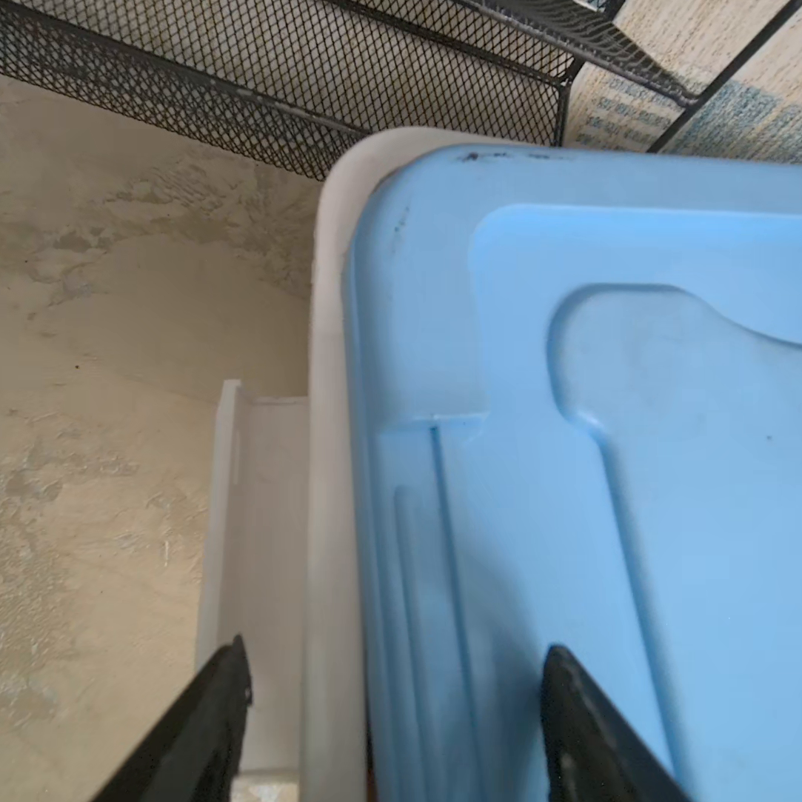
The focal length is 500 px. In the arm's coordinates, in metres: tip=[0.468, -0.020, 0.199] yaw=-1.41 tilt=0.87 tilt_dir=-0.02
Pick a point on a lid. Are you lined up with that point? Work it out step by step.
Lid: pixel (711, 424)
Spot straight below the gripper: (388, 679)
Error right in the image ≈ 0.082 m
Error up in the image ≈ 0.051 m
Image right, in the arm's axes = (cos(yaw), sin(yaw)) = (cos(-1.41), sin(-1.41)) = (0.160, -0.987)
Image up, in the arm's axes = (-sin(yaw), cos(yaw)) = (0.987, 0.160)
Move = error right · image right + error up · image up = 0.082 · (0.160, -0.987) + 0.051 · (0.987, 0.160) = (0.063, -0.073) m
Target = tip + move = (0.468, -0.020) + (0.063, -0.073) = (0.531, -0.093) m
Distance to move = √(0.063² + (-0.073)²) = 0.096 m
Lined up (within 0.02 m)? 0.096 ≥ 0.02, so no
